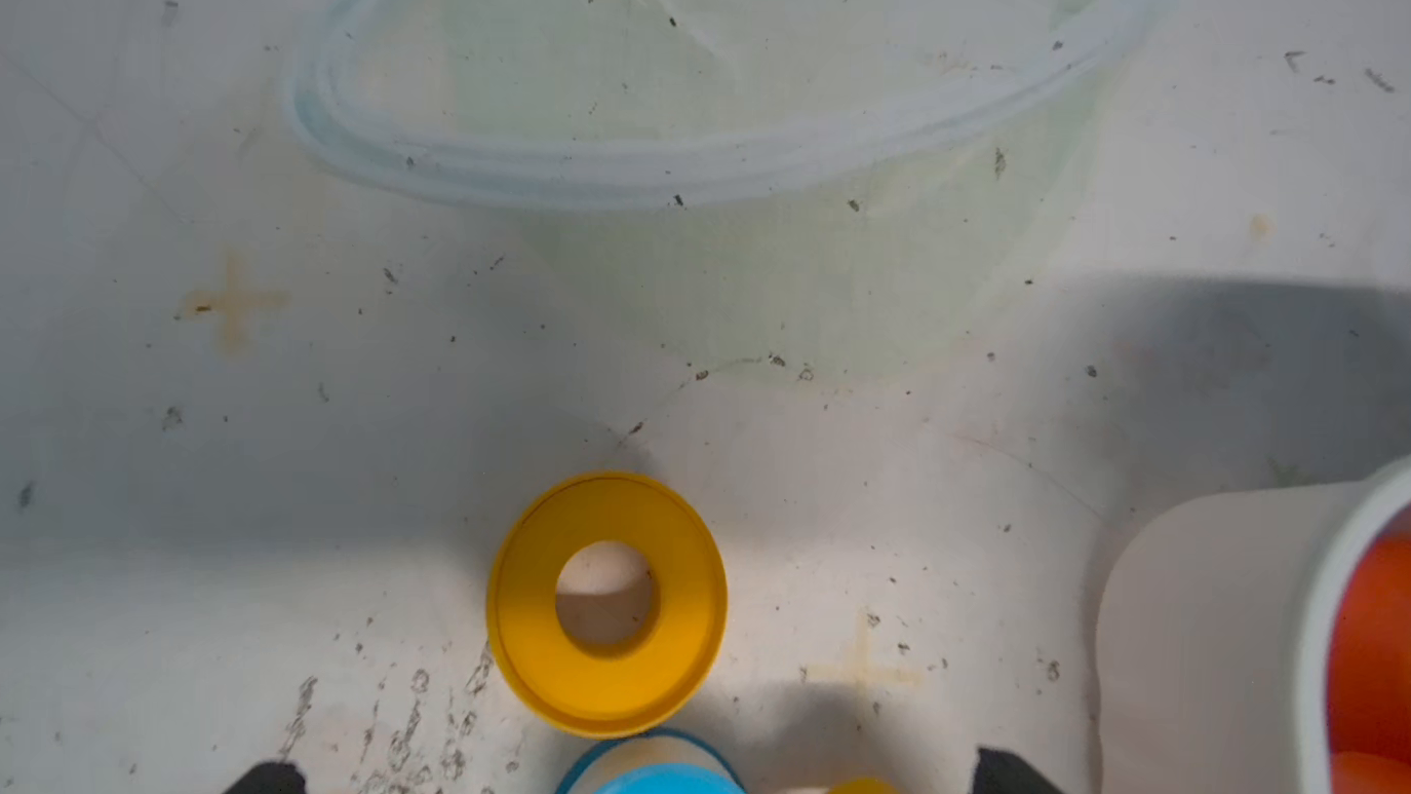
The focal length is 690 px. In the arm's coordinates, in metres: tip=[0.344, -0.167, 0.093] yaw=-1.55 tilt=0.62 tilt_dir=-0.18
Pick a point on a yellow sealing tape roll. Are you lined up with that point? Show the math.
Yellow sealing tape roll: at (595, 688)
Where the gripper would land if lowered vertically: (591, 650)
Gap right in the image: about 0.001 m
Gap up in the image: about -0.008 m
Image right, in the arm's axes = (cos(yaw), sin(yaw)) = (cos(-1.55), sin(-1.55)) = (0.021, -1.000)
Image up, in the arm's axes = (-sin(yaw), cos(yaw)) = (1.000, 0.021)
Move = gap right * image right + gap up * image up = 0.001 * (0.021, -1.000) + (-0.008) * (1.000, 0.021) = (-0.008, -0.001) m
Target = tip + move = (0.344, -0.167) + (-0.008, -0.001) = (0.336, -0.168) m
Distance to move = sqrt((-0.008)^2 + (-0.001)^2) = 0.008 m
Lined up (within 0.02 m)? 0.008 < 0.02, so yes
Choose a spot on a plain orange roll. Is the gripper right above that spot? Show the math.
Plain orange roll: at (1403, 573)
Where the gripper would land if lowered vertically: (591, 650)
Gap right in the image: about 0.208 m
Gap up in the image: about 0.015 m
Image right, in the arm's axes = (cos(yaw), sin(yaw)) = (cos(-1.55), sin(-1.55)) = (0.021, -1.000)
Image up, in the arm's axes = (-sin(yaw), cos(yaw)) = (1.000, 0.021)
Move = gap right * image right + gap up * image up = 0.208 * (0.021, -1.000) + 0.015 * (1.000, 0.021) = (0.019, -0.208) m
Target = tip + move = (0.344, -0.167) + (0.019, -0.208) = (0.363, -0.375) m
Distance to move = sqrt(0.019^2 + (-0.208)^2) = 0.209 m
Lined up (within 0.02 m)? 0.209 >= 0.02, so no
